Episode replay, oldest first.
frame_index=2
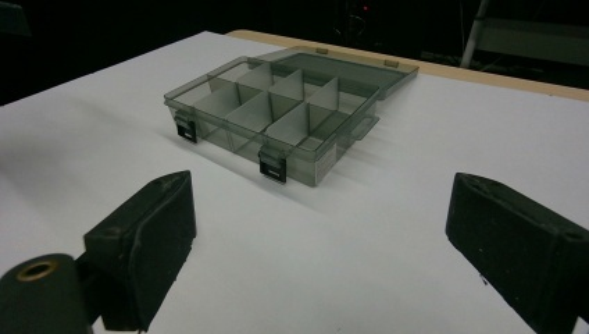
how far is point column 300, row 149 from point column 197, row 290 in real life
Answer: About 0.124 m.
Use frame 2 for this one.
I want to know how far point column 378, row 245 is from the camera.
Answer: Its depth is about 0.217 m.
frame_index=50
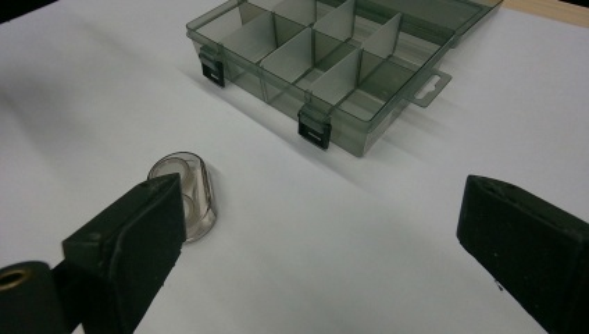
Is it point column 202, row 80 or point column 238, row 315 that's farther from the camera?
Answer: Point column 202, row 80, it's more distant.
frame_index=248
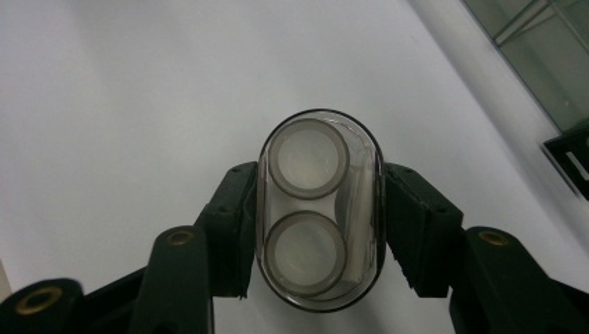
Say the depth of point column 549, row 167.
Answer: I'd say 0.124 m.
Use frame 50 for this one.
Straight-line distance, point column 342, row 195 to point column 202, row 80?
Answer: About 0.178 m apart.
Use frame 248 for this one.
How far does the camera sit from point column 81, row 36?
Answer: Roughly 0.140 m.
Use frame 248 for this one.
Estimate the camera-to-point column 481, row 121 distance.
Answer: Looks like 0.128 m.
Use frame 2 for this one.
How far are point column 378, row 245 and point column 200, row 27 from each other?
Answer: Estimated: 1.062 m.
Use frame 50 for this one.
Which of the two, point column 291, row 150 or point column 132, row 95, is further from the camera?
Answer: Point column 132, row 95.
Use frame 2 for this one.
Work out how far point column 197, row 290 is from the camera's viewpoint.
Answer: About 0.198 m from the camera.
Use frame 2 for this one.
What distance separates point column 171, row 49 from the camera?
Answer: The camera is 0.560 m from point column 171, row 49.
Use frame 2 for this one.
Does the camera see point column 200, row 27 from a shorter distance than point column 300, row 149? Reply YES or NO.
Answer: NO
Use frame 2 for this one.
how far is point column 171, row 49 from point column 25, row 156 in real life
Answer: They're about 0.320 m apart.
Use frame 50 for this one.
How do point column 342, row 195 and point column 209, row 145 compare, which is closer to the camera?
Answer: Looks like point column 342, row 195.
